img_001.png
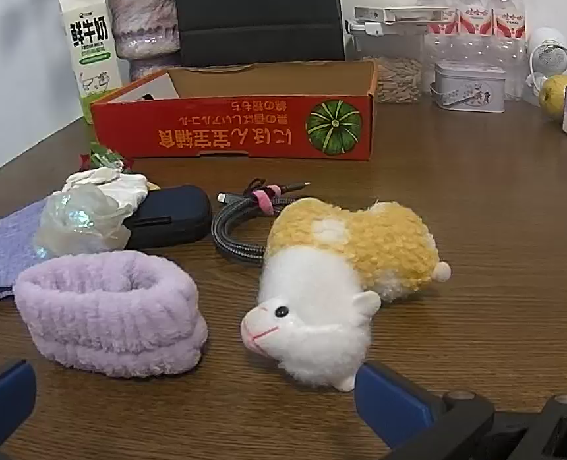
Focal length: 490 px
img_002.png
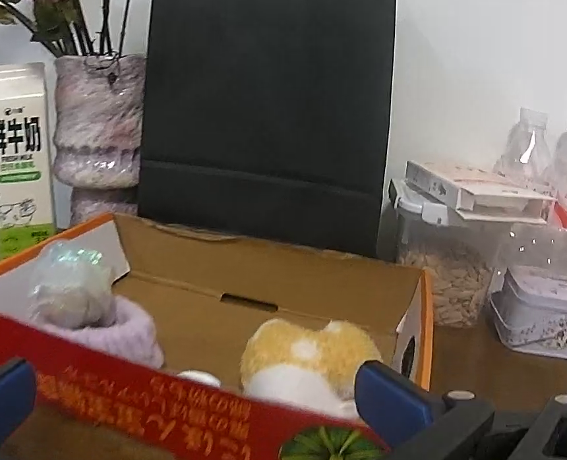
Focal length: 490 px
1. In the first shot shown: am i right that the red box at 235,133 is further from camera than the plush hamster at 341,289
yes
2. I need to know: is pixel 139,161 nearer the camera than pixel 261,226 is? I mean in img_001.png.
no
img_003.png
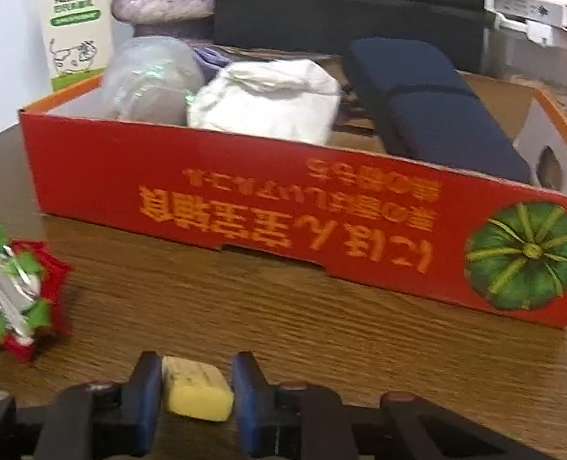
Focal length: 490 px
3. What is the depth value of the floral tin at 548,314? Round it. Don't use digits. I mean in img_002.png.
forty-two centimetres
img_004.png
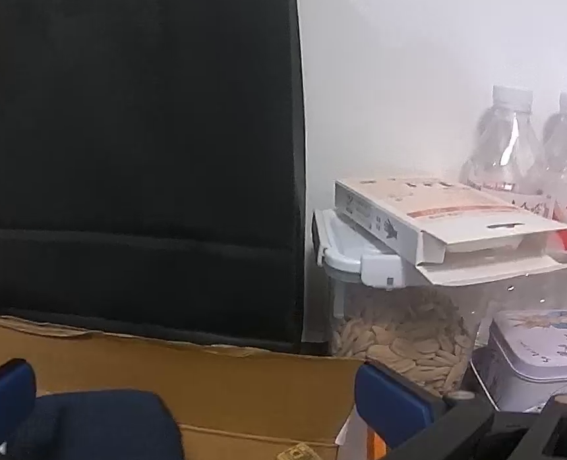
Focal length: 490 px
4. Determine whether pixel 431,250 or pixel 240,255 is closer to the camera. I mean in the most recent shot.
pixel 431,250
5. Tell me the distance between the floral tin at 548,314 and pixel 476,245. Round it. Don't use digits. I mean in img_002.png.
ten centimetres
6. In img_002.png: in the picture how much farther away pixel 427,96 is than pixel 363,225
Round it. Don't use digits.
seven centimetres
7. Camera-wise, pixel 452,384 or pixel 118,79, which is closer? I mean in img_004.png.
pixel 118,79
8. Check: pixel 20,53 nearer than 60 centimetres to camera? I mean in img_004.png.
yes
